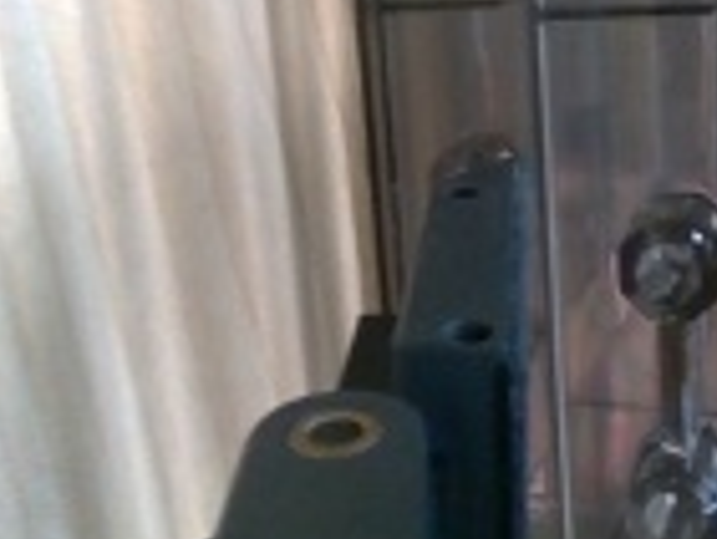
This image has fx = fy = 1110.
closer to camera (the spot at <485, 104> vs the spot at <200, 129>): the spot at <200, 129>
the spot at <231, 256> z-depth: 13.3 cm
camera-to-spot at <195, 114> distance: 12.5 cm
